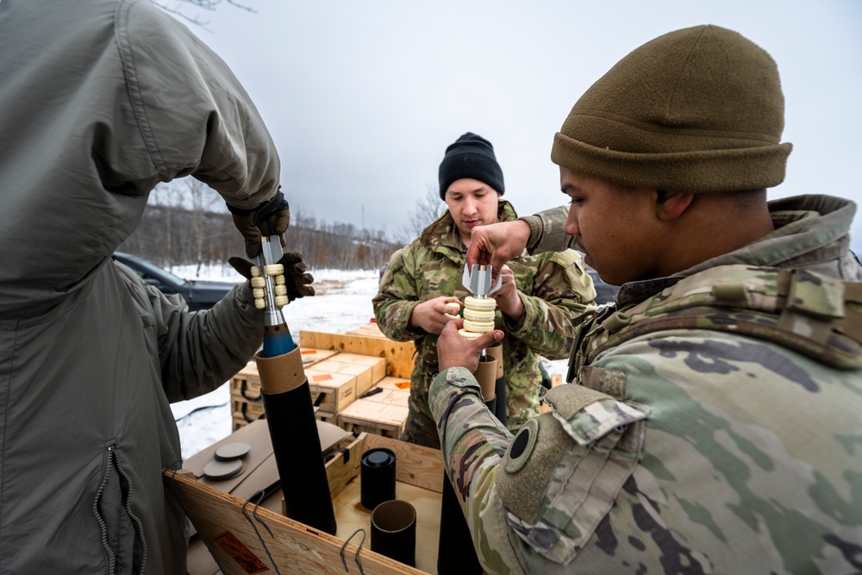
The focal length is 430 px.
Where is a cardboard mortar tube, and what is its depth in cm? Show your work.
Position in the image: (280, 371)
Edge pixels: (260, 378), (302, 365)
Size in the image = sqrt((302 - 260)^2 + (378 - 365)^2) = 44 px
Actual size: about 9.8 cm
Distance = focal length * actual size / size in the image = 430 * 9.8 / 44 = 95.8 cm
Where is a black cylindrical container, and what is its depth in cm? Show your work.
Position in the image: (299, 457)
Edge pixels: (284, 391), (316, 528)
Size in the image = sqrt((316 - 284)^2 + (528 - 391)^2) = 141 px
Actual size: about 32.6 cm
Distance = focal length * actual size / size in the image = 430 * 32.6 / 141 = 99.4 cm
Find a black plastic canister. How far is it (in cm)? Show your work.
Position in the image: (377, 477)
Edge pixels: (372, 509), (381, 447)
Size in the image = sqrt((381 - 372)^2 + (509 - 447)^2) = 63 px
Actual size: about 16.2 cm
Distance = focal length * actual size / size in the image = 430 * 16.2 / 63 = 110.6 cm
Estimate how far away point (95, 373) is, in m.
0.839
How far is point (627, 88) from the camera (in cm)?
72.4
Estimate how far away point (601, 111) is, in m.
0.754
